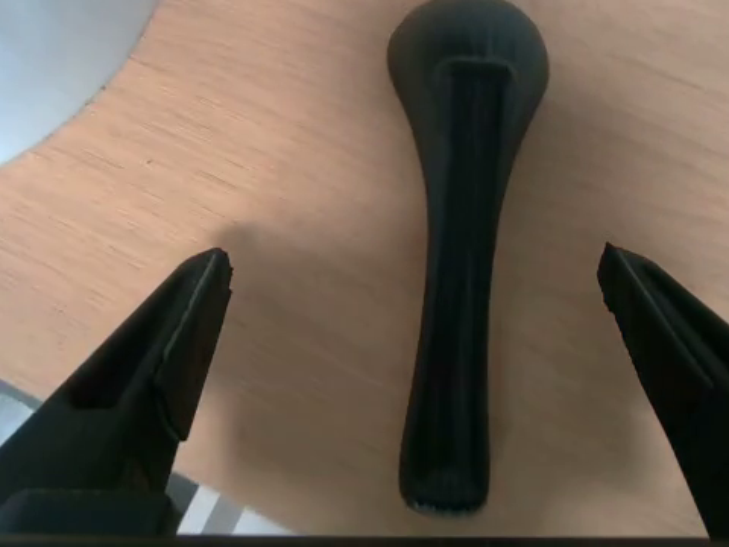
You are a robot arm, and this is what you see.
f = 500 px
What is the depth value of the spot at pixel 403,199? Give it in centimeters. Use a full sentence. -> The spot at pixel 403,199 sits 15.6 cm from the camera.
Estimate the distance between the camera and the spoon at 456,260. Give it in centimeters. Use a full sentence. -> The image puts the spoon at 456,260 at a depth of 13.3 cm.
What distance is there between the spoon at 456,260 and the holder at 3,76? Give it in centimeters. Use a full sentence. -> distance from the spoon at 456,260 to the holder at 3,76 is roughly 14.5 cm
